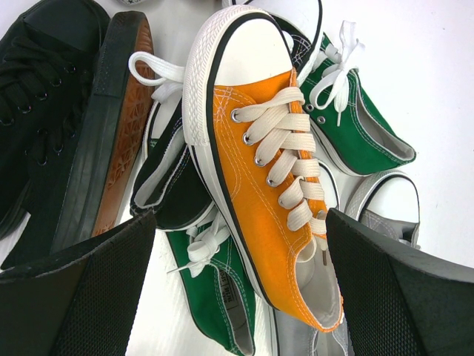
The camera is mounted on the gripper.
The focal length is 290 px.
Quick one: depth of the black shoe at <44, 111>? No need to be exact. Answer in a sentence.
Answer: Relative to the camera, the black shoe at <44, 111> sits at a depth of 0.24 metres.
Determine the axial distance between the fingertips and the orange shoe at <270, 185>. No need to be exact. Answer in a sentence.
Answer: The along-axis distance from the fingertips to the orange shoe at <270, 185> works out to 0.04 metres.
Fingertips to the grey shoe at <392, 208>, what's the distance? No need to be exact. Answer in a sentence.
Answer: Distance from the claw tips to the grey shoe at <392, 208> is estimated at 0.23 metres.
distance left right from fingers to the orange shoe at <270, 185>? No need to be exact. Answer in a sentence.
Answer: The horizontal offset in the image from the tool tip to the orange shoe at <270, 185> is 0.02 metres right.
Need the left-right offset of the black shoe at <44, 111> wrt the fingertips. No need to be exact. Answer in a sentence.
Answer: Seen from the wrist camera, the black shoe at <44, 111> is offset from the fingertips by 0.16 metres left.
